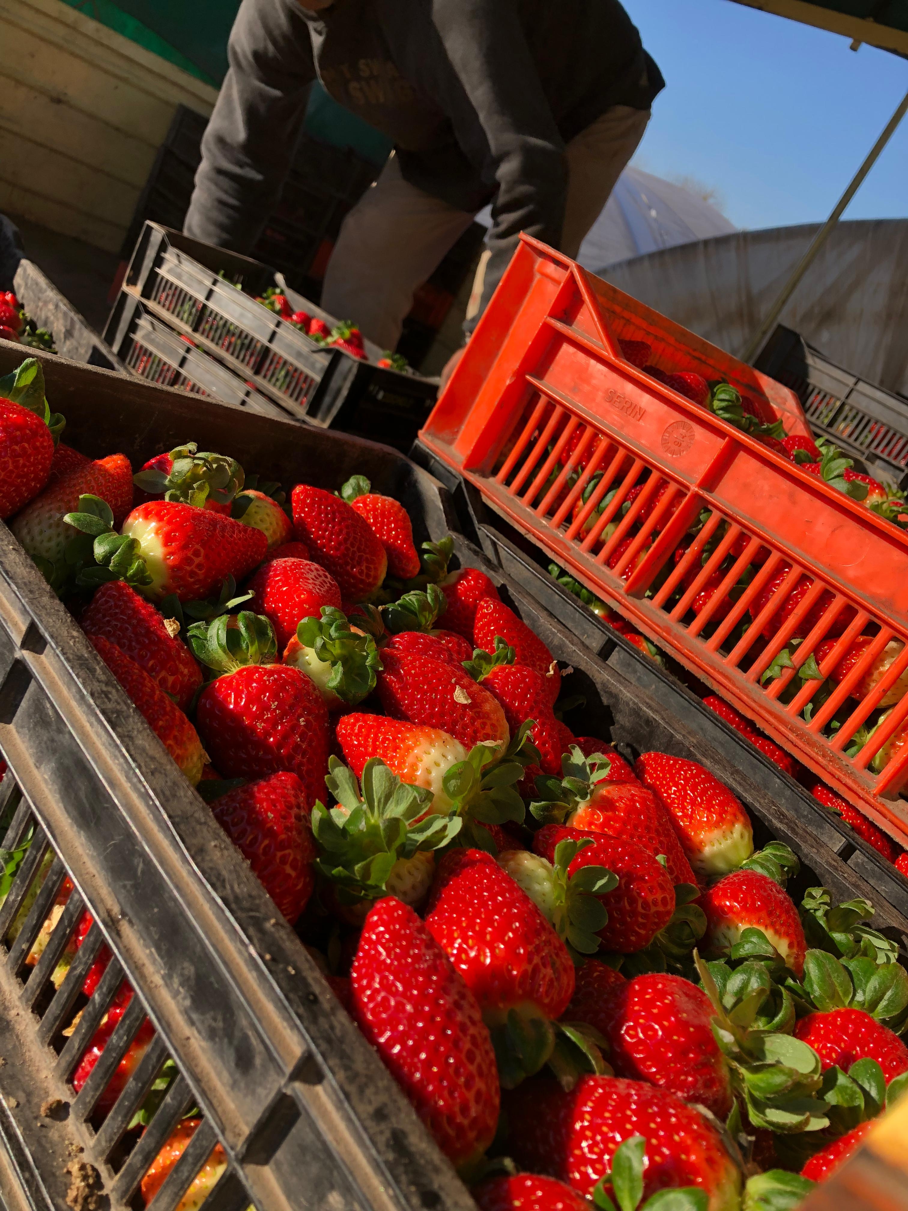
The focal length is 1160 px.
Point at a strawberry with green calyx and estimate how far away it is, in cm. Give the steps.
Position in the image: (503, 958)
Opposite edges: (457, 849), (544, 1062)
Span in pixels = sqrt((544 - 457)^2 + (1062 - 849)^2) = 230 px
True span: about 5.3 cm
Distance = focal length * true span / span in pixels = 1160 * 5.3 / 230 = 26.7 cm
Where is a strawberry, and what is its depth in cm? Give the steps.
Position in the image: (426, 1028)
Opposite edges: (375, 905), (479, 1154)
Span in pixels = sqrt((479 - 375)^2 + (1154 - 905)^2) = 270 px
True span: about 5.7 cm
Distance = focal length * true span / span in pixels = 1160 * 5.7 / 270 = 24.5 cm
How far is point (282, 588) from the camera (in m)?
0.365
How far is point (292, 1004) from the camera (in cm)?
22.4
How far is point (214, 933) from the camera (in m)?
0.232
